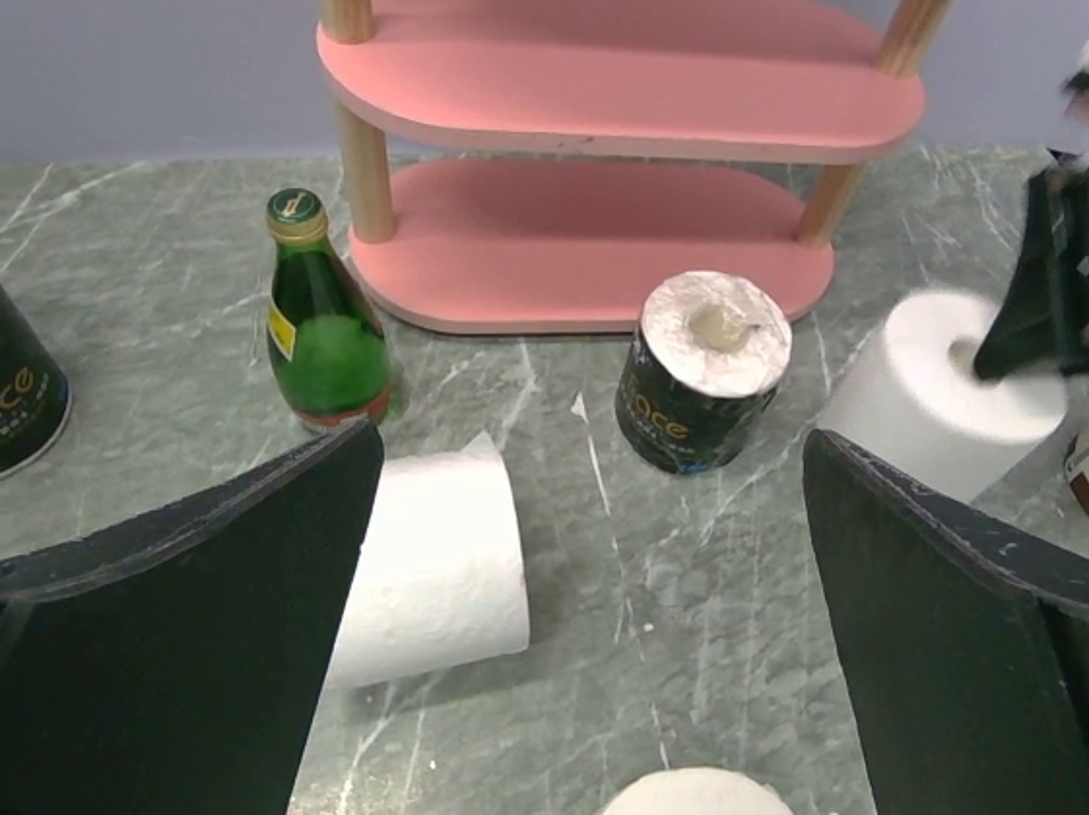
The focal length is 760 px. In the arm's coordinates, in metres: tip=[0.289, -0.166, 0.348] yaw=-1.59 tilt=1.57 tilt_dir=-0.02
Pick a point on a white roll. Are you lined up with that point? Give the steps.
White roll: pixel (913, 402)
Going straight down, the gripper lands at: (495, 774)
Offset right in the image ≈ 0.200 m
Offset up in the image ≈ 0.163 m
Image right, in the arm's axes = (cos(yaw), sin(yaw)) = (cos(-1.59), sin(-1.59)) = (-0.019, -1.000)
Image up, in the arm's axes = (-sin(yaw), cos(yaw)) = (1.000, -0.019)
Move = offset right × image right + offset up × image up = 0.200 × (-0.019, -1.000) + 0.163 × (1.000, -0.019) = (0.159, -0.203) m
New position = tip + move = (0.289, -0.166) + (0.159, -0.203) = (0.448, -0.369) m
Distance to move = √(0.159² + (-0.203)²) = 0.258 m
Lined up (within 0.02 m)? 0.258 ≥ 0.02, so no
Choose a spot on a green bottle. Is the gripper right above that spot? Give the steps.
Green bottle: pixel (325, 338)
Going straight down, the gripper lands at: (495, 774)
Offset right in the image ≈ -0.124 m
Offset up in the image ≈ 0.195 m
Image right, in the arm's axes = (cos(yaw), sin(yaw)) = (cos(-1.59), sin(-1.59)) = (-0.019, -1.000)
Image up, in the arm's axes = (-sin(yaw), cos(yaw)) = (1.000, -0.019)
Move = offset right × image right + offset up × image up = -0.124 × (-0.019, -1.000) + 0.195 × (1.000, -0.019) = (0.197, 0.120) m
New position = tip + move = (0.289, -0.166) + (0.197, 0.120) = (0.486, -0.046) m
Distance to move = √(0.197² + 0.120²) = 0.231 m
Lined up (within 0.02 m)? 0.231 ≥ 0.02, so no
